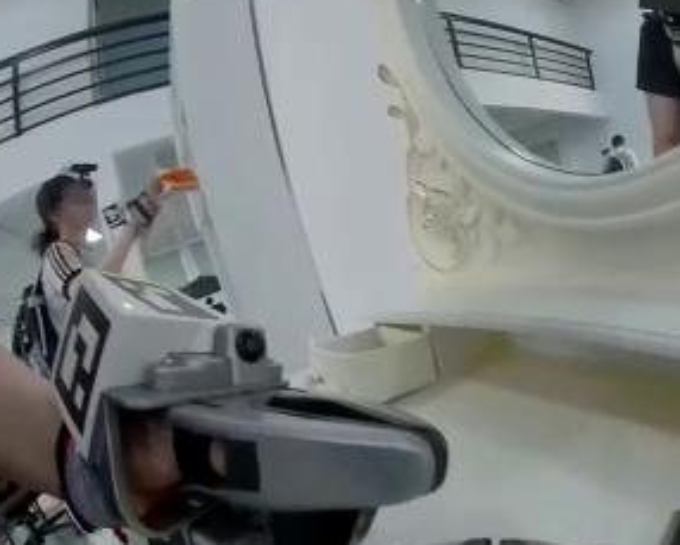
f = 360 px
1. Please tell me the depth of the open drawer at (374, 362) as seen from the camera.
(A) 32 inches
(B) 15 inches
(B)
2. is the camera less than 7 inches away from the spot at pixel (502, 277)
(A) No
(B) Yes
(A)
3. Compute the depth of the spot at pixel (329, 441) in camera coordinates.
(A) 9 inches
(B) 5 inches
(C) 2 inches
(B)
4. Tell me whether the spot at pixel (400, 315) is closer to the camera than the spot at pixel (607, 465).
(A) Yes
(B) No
(B)
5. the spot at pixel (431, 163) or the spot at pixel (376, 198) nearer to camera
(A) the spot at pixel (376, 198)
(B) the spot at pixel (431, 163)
(B)
